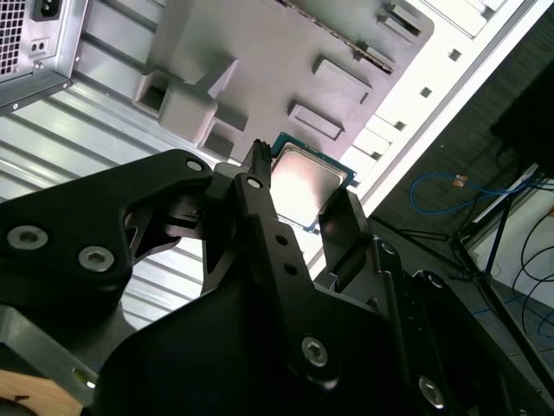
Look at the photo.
distance camera the grey moulded tray at [285, 51]
(in cm) Return JSON.
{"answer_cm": 31.6}
Figure out whether pixel [344, 341] or the cpu at [311, 180] is nearer the camera. Return JSON.
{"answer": "pixel [344, 341]"}
Depth reading at pixel [124, 360]? (in cm) Return JSON.
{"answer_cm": 5.5}
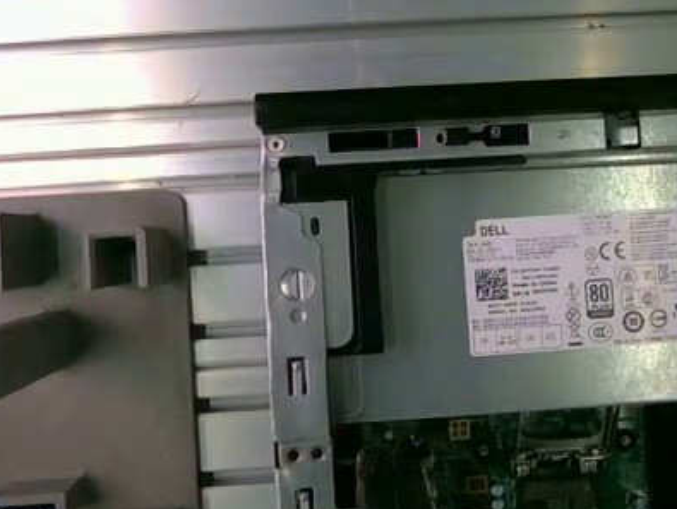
distance camera the tray at [129, 477]
(in cm) Return JSON.
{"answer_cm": 37.0}
Figure out whether pixel [557, 101] or pixel [132, 48] is nearer the camera. Return JSON.
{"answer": "pixel [557, 101]"}
Depth reading at pixel [251, 23]? (in cm) Return JSON.
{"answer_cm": 36.8}
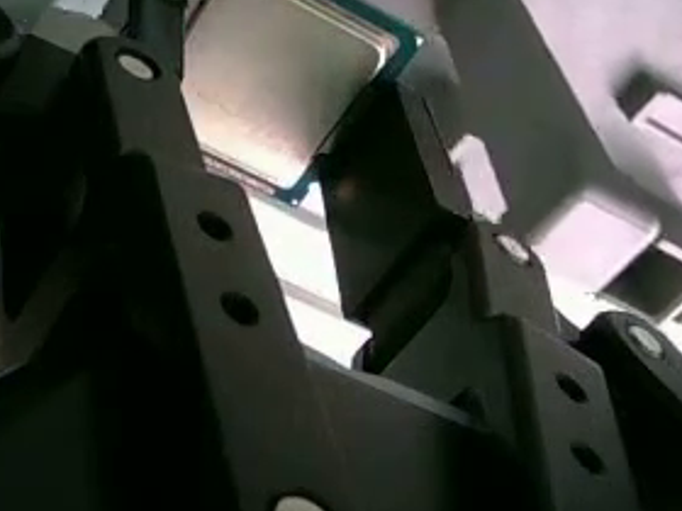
distance camera pixel [232, 431]
(in cm) Return JSON.
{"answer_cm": 7.1}
Figure out whether pixel [644, 329] or pixel [398, 397] is nearer the camera. Return JSON.
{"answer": "pixel [398, 397]"}
Depth reading at the cpu at [274, 64]? (in cm) Return JSON.
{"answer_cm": 15.1}
